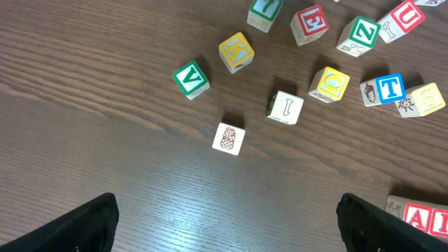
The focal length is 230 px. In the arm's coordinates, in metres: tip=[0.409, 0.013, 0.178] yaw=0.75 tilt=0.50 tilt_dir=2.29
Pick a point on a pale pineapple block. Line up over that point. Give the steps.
Pale pineapple block: at (229, 137)
Where the gripper would land: (221, 160)
Error right in the picture ≈ 0.008 m
Error up in the picture ≈ 0.029 m
Picture right, in the arm's axes = (cos(yaw), sin(yaw)) = (cos(0.75), sin(0.75)) = (0.732, 0.682)
Picture up, in the arm's axes = (-sin(yaw), cos(yaw)) = (-0.682, 0.732)
Move = error right * picture right + error up * picture up = 0.008 * (0.732, 0.682) + 0.029 * (-0.682, 0.732) = (-0.014, 0.027) m
Target = tip + move = (0.409, 0.013) + (-0.014, 0.027) = (0.395, 0.040) m
Length of the move = sqrt((-0.014)^2 + 0.027^2) = 0.030 m
Lined up before moving (within 0.02 m)? 0.030 >= 0.02, so no
